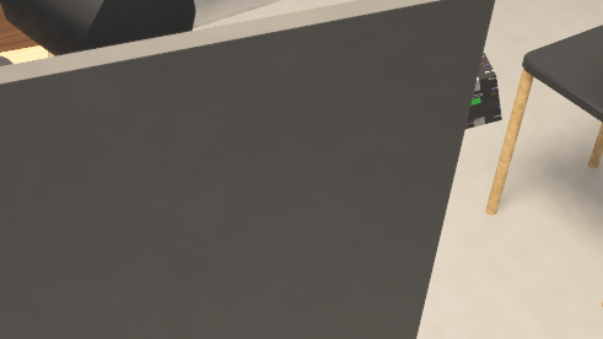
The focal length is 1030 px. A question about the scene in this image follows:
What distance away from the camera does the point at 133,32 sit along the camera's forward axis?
77.4 centimetres

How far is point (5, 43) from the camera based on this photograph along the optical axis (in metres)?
1.87

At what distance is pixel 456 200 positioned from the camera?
8.795ft

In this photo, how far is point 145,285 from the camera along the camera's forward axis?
32.39 inches

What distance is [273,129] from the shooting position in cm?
78.3

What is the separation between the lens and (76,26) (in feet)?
2.45

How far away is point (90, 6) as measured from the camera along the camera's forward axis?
74.1cm

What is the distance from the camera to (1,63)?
1.46 meters
